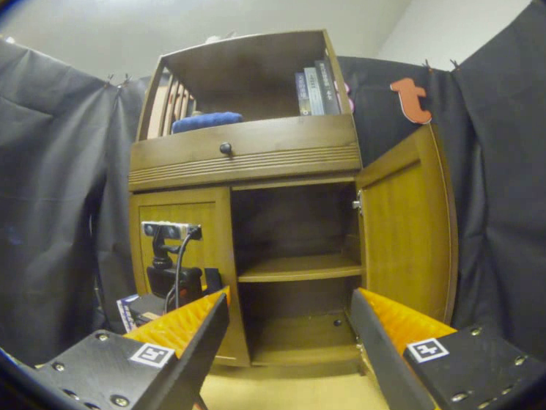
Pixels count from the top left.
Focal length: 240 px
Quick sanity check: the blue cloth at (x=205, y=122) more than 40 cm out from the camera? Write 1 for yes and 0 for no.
1
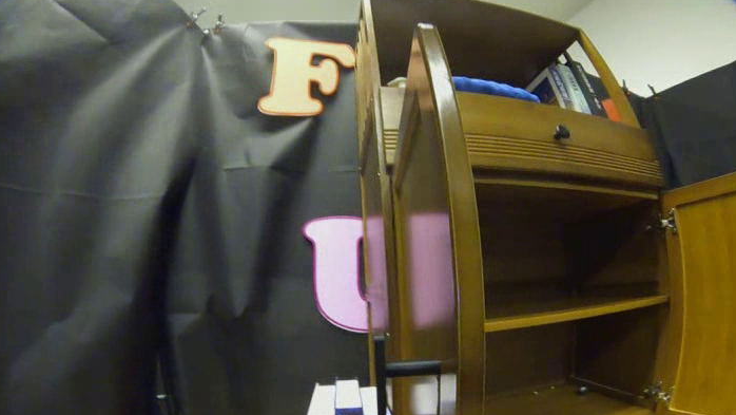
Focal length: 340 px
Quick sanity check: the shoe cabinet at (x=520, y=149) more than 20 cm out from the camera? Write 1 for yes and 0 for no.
1
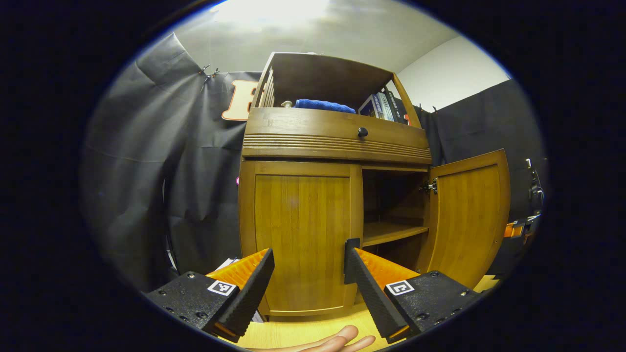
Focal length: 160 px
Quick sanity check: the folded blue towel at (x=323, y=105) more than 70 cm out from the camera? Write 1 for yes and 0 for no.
0
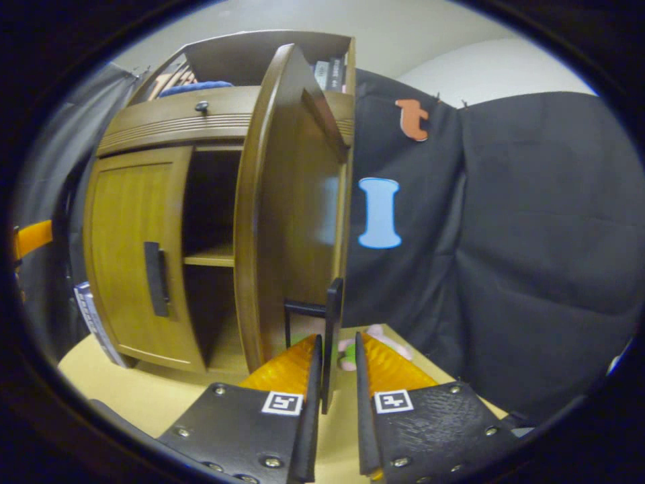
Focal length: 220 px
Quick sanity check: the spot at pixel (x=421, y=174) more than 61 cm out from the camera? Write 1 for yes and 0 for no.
1
